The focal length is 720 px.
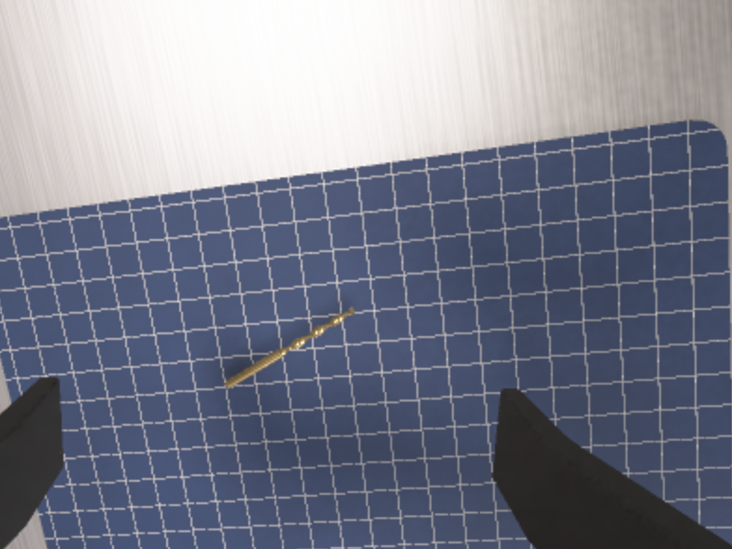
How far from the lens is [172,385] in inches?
11.51

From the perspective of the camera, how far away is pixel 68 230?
0.913 feet

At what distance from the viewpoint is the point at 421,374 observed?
0.948 feet

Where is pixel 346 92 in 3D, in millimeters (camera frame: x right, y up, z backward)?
(-8, 67, -266)

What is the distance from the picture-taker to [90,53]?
0.865 feet

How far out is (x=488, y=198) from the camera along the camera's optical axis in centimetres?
27.3

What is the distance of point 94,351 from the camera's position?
0.950ft

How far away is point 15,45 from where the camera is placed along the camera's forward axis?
263 millimetres

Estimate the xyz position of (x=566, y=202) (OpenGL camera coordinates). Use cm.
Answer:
(7.2, 2.6, -27.3)

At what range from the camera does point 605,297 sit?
0.921 ft

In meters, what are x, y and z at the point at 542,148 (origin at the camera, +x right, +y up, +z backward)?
(0.063, 0.045, -0.269)

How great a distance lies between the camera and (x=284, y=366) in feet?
0.950
